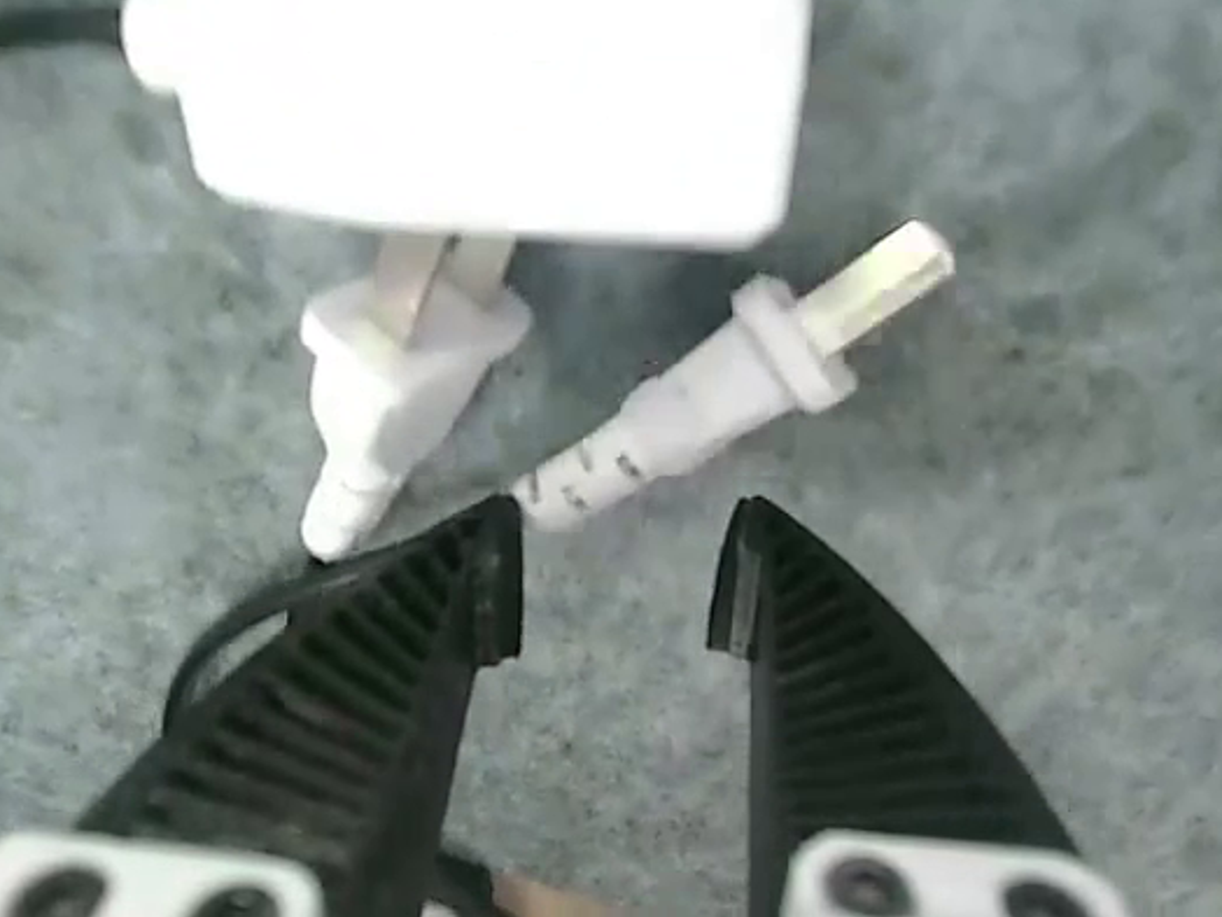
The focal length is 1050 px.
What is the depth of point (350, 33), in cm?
8.1
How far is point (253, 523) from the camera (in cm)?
13.7
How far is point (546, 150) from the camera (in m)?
0.085
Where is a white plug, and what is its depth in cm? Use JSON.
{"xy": [773, 362], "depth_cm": 11.7}
